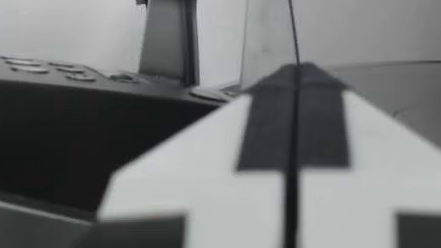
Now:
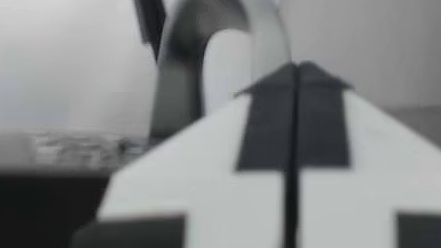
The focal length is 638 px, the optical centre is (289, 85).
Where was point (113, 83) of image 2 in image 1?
[105, 41]
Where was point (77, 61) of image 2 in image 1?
[69, 17]
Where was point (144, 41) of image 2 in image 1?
out of view
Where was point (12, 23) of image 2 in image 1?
out of view
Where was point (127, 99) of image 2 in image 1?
[119, 58]
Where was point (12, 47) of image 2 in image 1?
[3, 1]
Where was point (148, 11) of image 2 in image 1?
out of view
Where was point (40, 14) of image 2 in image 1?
out of view
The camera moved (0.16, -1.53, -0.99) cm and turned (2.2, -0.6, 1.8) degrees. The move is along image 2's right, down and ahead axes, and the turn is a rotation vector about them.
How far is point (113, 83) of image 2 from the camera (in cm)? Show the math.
Same point in image 1: (105, 41)
Lens distortion: small
With the camera's turn undone = (105, 41) rotated by (-2.2, 0.6, -1.8) degrees = (112, 71)
Disparity in y = 71 - 83 = -12 px
Pixels from centre = 71 - 85 = -14 px
Depth = (focal length × move down - pixels from centre × move ahead) / disparity = (638 × (-1.53) - (-14) × (-0.99)) / (-12) = (-976.14 - 13.86) / (-12) = -990 / (-12) = 82.5 cm
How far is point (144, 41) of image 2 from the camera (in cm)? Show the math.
Same point in image 1: out of view, so can't triangulate
Depth ≈ 78.6 cm
